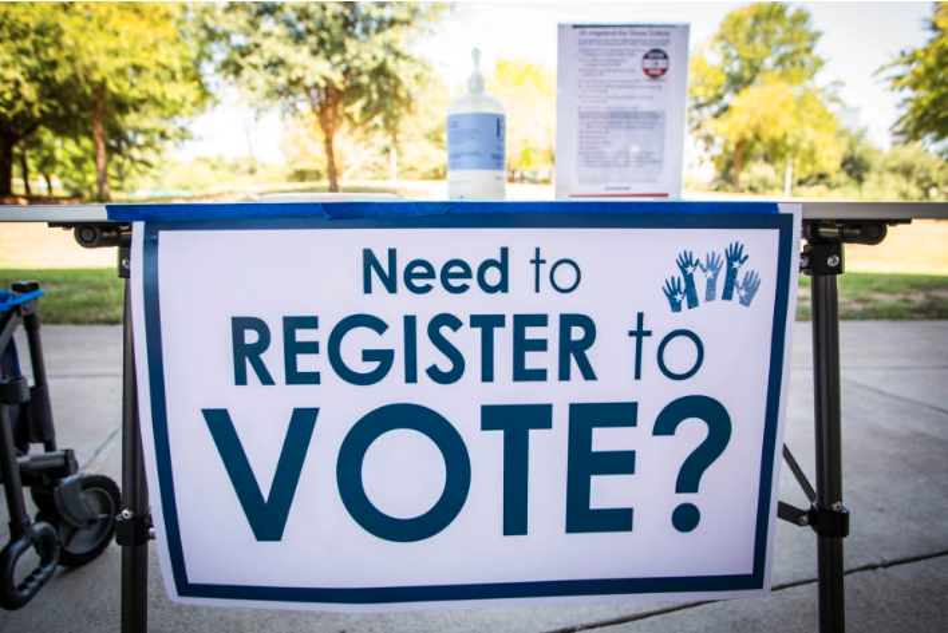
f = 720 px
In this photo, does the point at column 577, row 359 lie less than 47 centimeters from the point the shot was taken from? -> no
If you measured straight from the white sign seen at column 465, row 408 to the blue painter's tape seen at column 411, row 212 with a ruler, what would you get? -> About 28.3 centimeters, straight-line.
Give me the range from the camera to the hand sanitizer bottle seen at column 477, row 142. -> About 116.3 centimeters.
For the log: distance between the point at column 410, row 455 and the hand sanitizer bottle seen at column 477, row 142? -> About 50.6 centimeters apart.
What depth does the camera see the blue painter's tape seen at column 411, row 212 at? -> Around 96.2 centimeters.
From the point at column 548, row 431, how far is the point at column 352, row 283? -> I get 34.4 centimeters.
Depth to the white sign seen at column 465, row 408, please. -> Depth: 101.6 centimeters.
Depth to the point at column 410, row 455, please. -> I'd estimate 102.9 centimeters.
